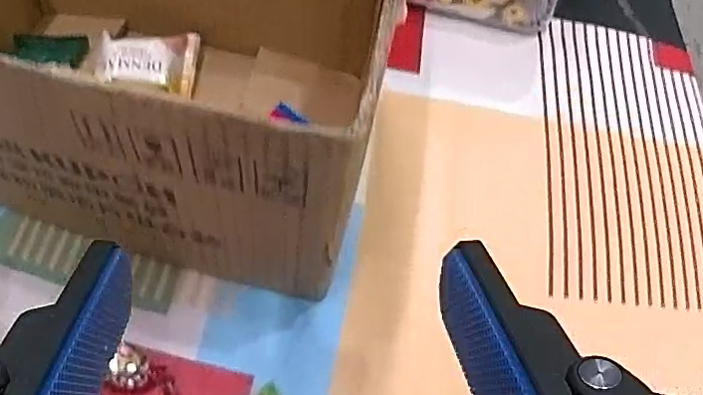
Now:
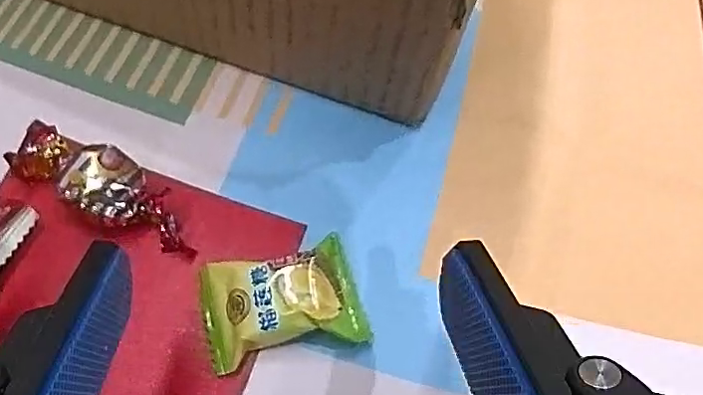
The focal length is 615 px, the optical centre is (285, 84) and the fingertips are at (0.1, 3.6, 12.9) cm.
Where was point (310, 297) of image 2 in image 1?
out of view
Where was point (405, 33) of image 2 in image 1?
[304, 237]
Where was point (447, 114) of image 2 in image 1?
[342, 286]
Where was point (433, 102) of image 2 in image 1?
[330, 282]
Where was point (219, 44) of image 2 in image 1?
[178, 253]
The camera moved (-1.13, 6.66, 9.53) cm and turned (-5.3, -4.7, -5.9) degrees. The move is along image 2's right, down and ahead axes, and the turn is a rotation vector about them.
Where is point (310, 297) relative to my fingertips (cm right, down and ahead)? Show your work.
Match in image 1: out of view, so can't triangulate
Depth by eye ≈ 15.1 cm
Right of the camera ≈ 0.6 cm
Down from the camera ≈ 5.5 cm
From the fingertips = (right, down, depth) - fingertips = (0.6, 5.5, 15.1) - (0.1, 3.6, 12.9) = (0.5, 1.9, 2.2) cm
Between the fingers? no
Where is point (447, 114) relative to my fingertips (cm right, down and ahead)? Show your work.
Match in image 1: (342, 286)
Lens distortion: too large to triangulate
Depth by eye ≈ 20.1 cm
Right of the camera = (x - centre x) * depth / focal length = (447 - 285) * 20.1 / 615 = 5.3 cm
Down from the camera = (y - centre y) * depth / focal length = (114 - 84) * 20.1 / 615 = 1.0 cm
From the fingertips = (right, down, depth) - fingertips = (5.3, 1.0, 20.1) - (0.1, 3.6, 12.9) = (5.2, -2.6, 7.2) cm
Between the fingers? no
